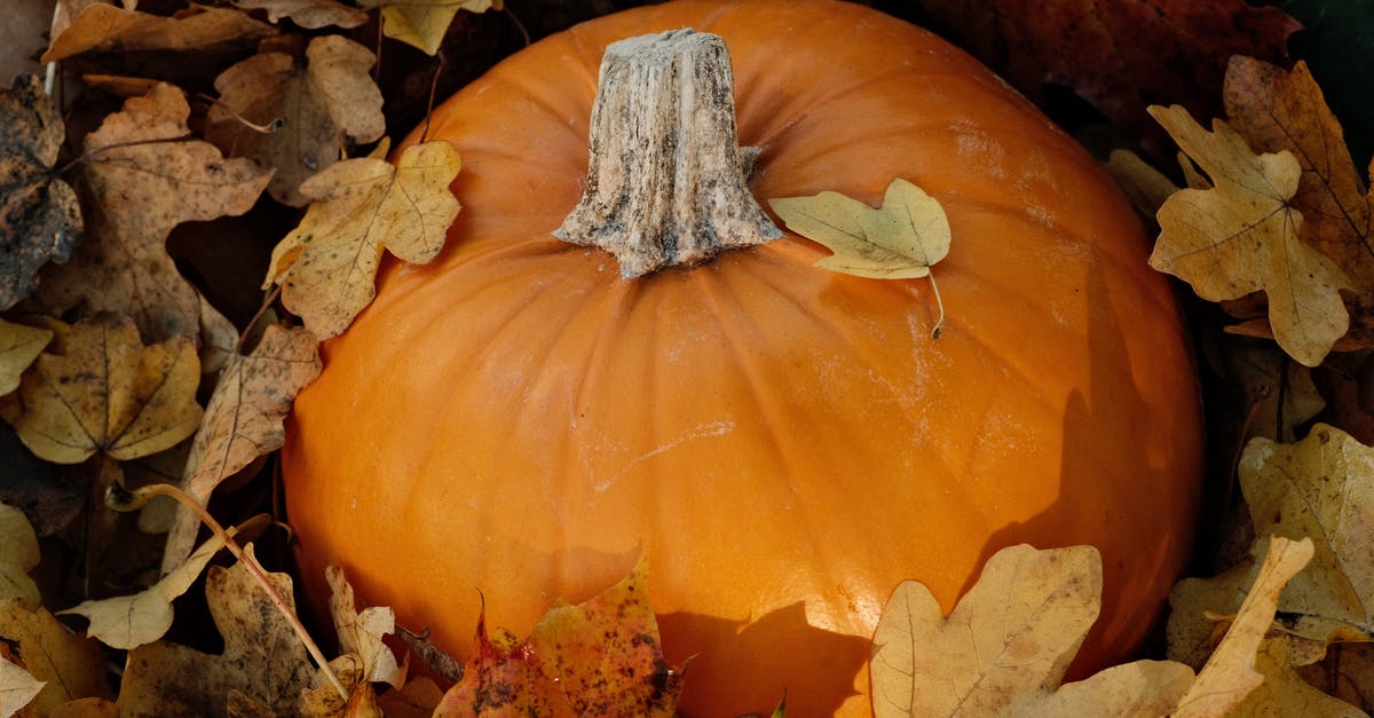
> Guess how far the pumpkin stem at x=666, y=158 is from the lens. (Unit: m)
Roughly 0.607 m.
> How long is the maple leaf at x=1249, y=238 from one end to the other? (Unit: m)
Roughly 0.092 m.
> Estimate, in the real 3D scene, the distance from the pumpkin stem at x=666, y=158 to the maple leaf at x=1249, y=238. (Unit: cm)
Roughly 18.5 cm.
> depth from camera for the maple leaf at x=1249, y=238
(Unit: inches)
Roughly 24.6 in.
